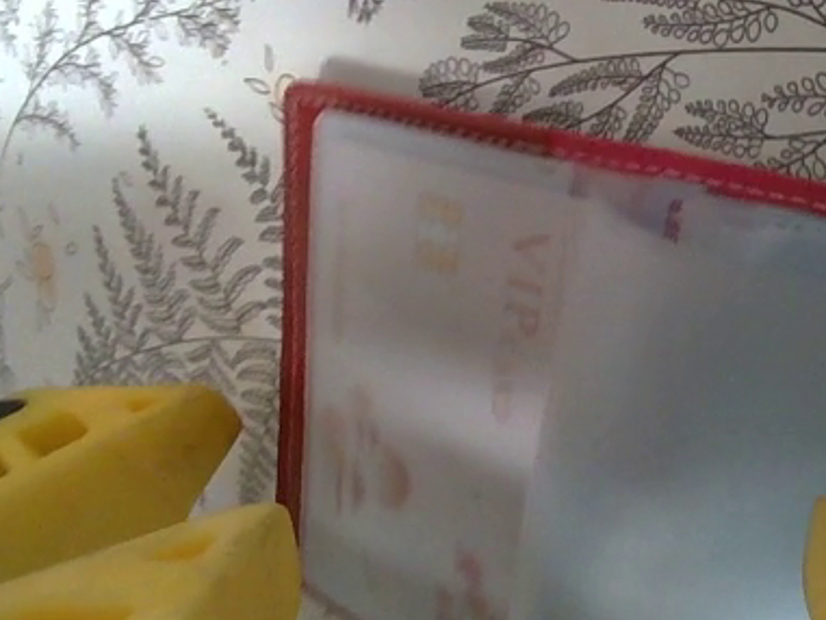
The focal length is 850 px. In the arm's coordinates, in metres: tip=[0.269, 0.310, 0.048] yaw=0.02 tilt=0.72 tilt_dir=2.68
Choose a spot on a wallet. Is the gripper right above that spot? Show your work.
Wallet: at (586, 367)
Where the gripper would land: (672, 458)
Error right in the image ≈ -0.014 m
Error up in the image ≈ 0.010 m
Image right, in the arm's axes = (cos(yaw), sin(yaw)) = (cos(0.02), sin(0.02)) = (1.000, 0.020)
Image up, in the arm's axes = (-sin(yaw), cos(yaw)) = (-0.020, 1.000)
Move = error right × image right + error up × image up = -0.014 × (1.000, 0.020) + 0.010 × (-0.020, 1.000) = (-0.014, 0.010) m
Target = tip + move = (0.269, 0.310) + (-0.014, 0.010) = (0.255, 0.320) m
Distance to move = √((-0.014)² + 0.010²) = 0.017 m
Lined up (within 0.02 m)? 0.017 < 0.02, so yes
